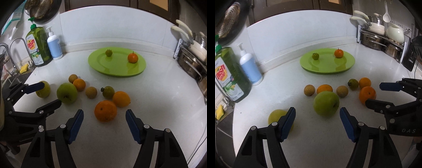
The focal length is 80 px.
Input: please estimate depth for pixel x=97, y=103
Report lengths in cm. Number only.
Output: 18.5
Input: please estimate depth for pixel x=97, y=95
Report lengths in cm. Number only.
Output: 19.9
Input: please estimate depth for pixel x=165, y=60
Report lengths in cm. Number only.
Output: 34.2
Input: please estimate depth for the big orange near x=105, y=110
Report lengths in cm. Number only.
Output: 13.4
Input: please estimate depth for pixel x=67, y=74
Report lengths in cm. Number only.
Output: 26.0
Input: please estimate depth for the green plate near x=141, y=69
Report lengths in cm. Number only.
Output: 23.7
